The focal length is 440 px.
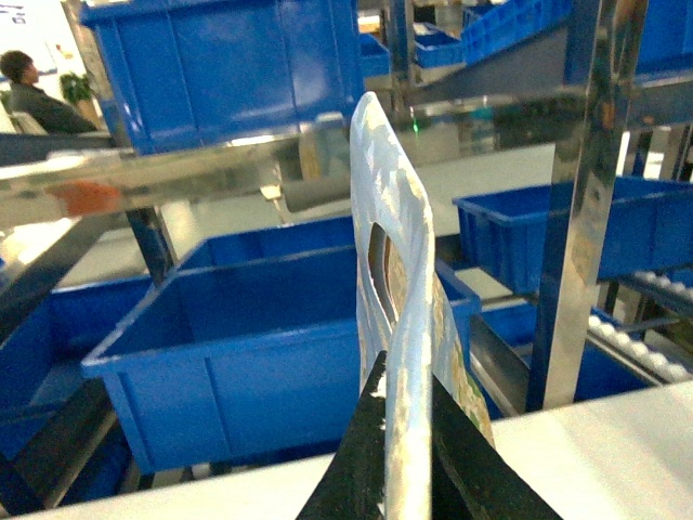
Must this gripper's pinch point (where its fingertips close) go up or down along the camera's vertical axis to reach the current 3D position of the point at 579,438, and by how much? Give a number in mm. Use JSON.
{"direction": "down", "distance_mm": 159}

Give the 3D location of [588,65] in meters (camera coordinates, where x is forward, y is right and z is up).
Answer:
(0.330, 0.175, 0.156)

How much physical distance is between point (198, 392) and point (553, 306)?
40.9 cm

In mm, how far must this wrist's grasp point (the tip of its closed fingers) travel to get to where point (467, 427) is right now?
28

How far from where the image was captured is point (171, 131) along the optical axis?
1.905 feet

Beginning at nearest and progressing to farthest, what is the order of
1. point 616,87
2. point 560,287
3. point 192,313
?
point 616,87 < point 560,287 < point 192,313

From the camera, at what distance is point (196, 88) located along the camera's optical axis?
56.6cm

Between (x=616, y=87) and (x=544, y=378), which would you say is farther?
(x=544, y=378)

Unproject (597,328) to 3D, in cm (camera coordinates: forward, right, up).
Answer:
(75.5, 41.4, -10.3)

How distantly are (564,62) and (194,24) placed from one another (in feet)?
1.430

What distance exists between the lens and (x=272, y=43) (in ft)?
1.829

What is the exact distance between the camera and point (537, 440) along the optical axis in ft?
1.540

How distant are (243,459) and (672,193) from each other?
0.972 meters

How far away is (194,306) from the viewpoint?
811mm

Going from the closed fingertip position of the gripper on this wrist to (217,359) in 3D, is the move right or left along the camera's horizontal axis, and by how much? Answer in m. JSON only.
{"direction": "left", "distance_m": 0.172}

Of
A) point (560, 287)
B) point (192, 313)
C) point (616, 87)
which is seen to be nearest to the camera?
point (616, 87)

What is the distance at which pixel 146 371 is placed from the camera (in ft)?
1.633

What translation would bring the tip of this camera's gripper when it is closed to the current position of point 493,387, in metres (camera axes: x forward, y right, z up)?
(0.569, 0.198, -0.158)

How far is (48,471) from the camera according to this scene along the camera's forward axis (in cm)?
57.0

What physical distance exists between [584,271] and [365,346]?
0.353m

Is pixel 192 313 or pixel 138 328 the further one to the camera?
pixel 192 313

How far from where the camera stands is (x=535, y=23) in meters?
0.667

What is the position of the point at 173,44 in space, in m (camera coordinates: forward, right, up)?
(0.543, -0.231, 0.282)

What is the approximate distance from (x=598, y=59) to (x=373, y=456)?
36.6cm

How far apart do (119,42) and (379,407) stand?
0.628 meters

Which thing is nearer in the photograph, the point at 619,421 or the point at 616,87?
the point at 616,87

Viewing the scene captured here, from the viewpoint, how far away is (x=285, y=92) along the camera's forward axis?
1.905ft
